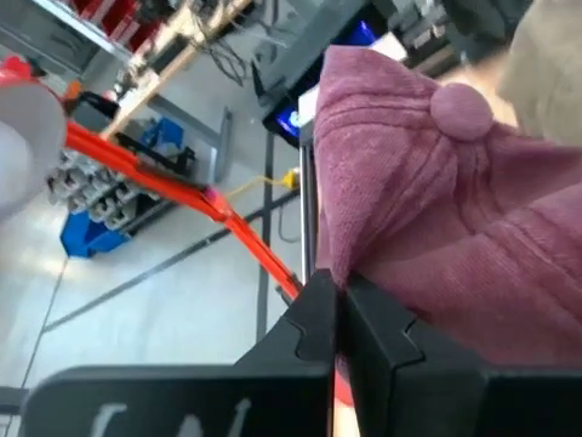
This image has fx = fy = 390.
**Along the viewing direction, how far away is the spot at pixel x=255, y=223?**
2.38 m.

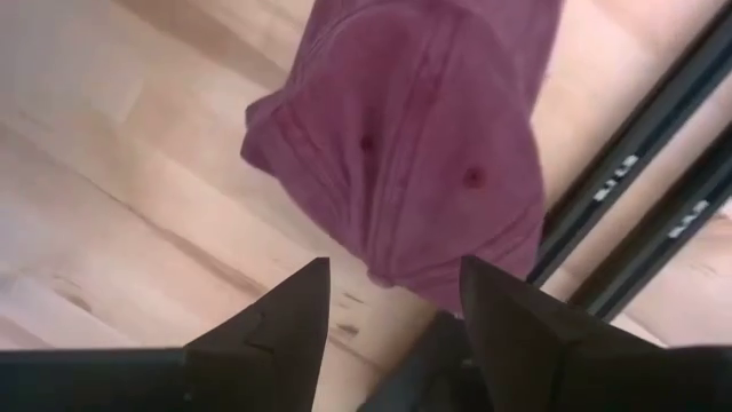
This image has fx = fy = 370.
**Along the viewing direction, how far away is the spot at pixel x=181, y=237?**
0.27 m.

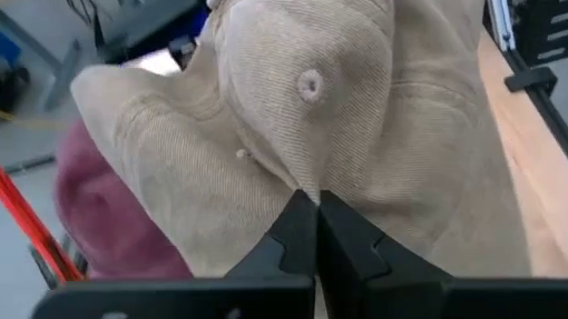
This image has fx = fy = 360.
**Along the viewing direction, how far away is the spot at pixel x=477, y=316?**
0.04 m.

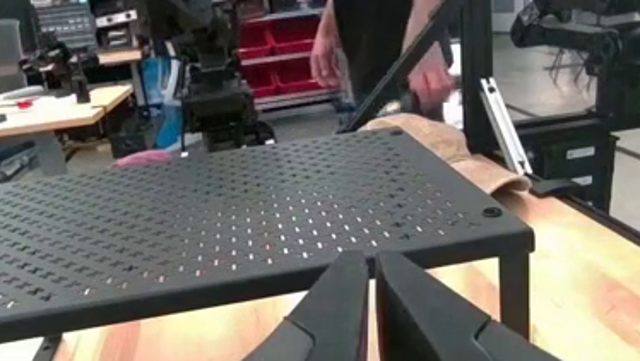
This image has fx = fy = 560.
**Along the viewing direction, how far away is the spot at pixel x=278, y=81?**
4.66 m.

